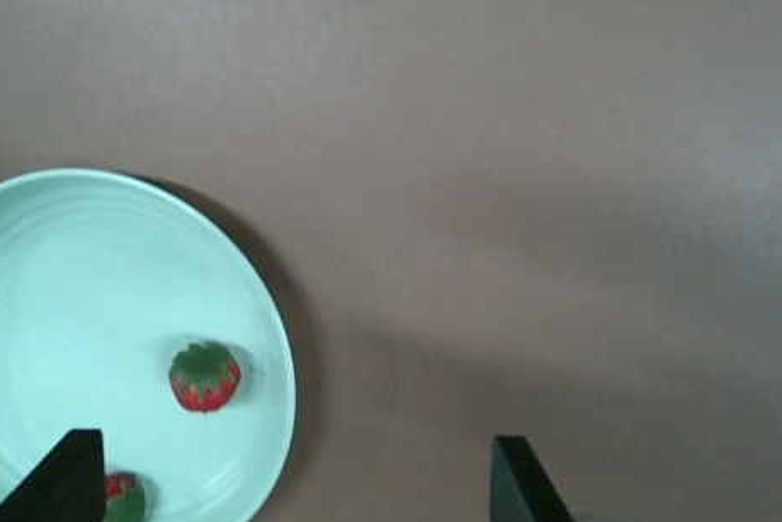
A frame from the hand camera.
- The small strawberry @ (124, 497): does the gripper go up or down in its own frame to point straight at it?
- Down
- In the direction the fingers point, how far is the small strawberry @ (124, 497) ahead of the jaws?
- ~149 millimetres
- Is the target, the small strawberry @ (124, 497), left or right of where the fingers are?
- Left
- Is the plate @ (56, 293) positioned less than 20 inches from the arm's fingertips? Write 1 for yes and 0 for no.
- 1
